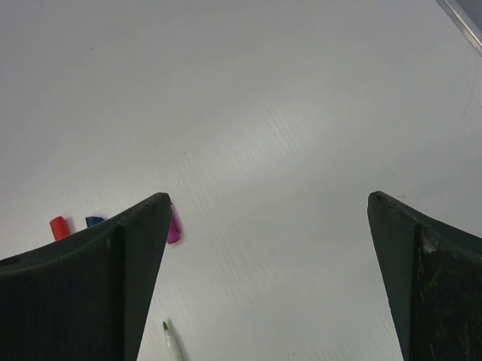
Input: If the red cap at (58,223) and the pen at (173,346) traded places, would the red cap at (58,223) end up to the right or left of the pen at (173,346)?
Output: Right.
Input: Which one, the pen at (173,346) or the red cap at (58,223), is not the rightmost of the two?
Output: The red cap.
